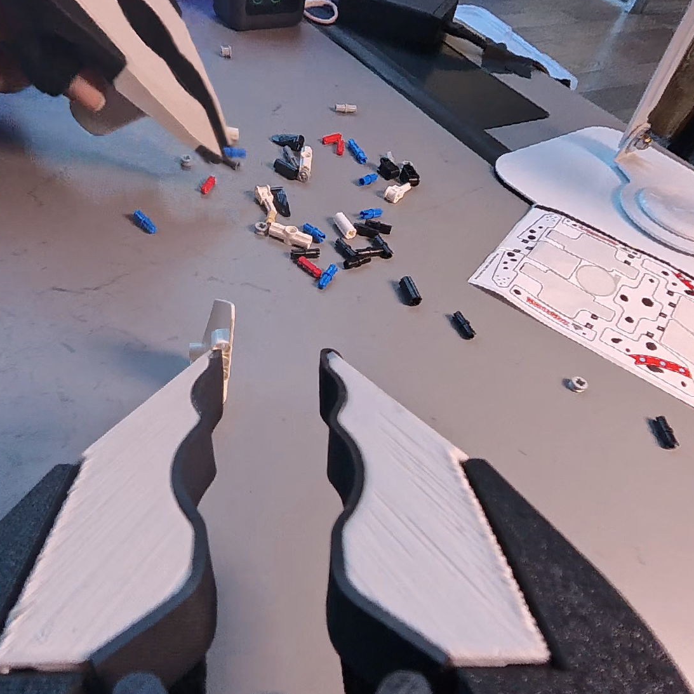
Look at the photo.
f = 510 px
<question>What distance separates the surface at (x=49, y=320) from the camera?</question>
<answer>22.0 cm.</answer>
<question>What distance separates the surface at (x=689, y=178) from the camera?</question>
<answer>45.0 cm.</answer>
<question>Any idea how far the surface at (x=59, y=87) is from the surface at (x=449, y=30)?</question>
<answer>42.2 cm.</answer>
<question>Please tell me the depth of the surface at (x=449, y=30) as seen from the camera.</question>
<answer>55.4 cm.</answer>
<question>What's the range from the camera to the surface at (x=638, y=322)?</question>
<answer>31.4 cm.</answer>
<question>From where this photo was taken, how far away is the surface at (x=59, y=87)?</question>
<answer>24.5 cm.</answer>
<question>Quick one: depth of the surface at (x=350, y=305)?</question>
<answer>27.5 cm.</answer>
